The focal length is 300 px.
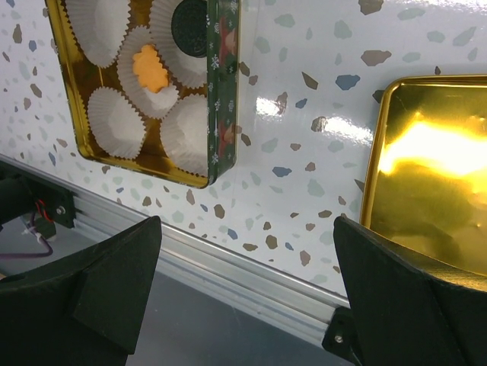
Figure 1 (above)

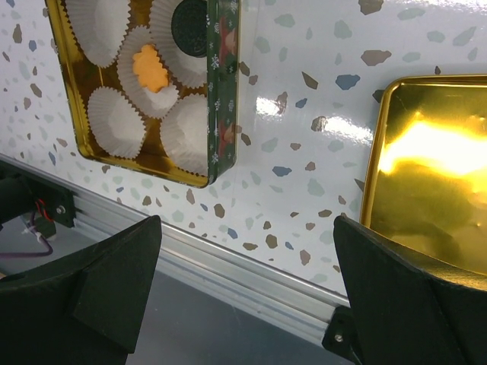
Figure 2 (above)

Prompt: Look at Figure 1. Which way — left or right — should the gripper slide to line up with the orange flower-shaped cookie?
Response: Left

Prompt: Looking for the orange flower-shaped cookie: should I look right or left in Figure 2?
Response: Left

